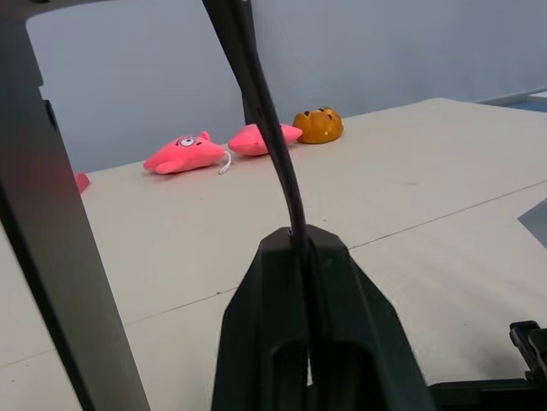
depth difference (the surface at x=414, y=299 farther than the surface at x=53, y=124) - 0.14 metres.
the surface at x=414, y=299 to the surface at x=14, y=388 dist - 0.24 metres.
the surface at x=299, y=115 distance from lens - 0.57 metres.
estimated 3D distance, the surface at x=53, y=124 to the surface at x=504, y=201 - 0.36 metres.
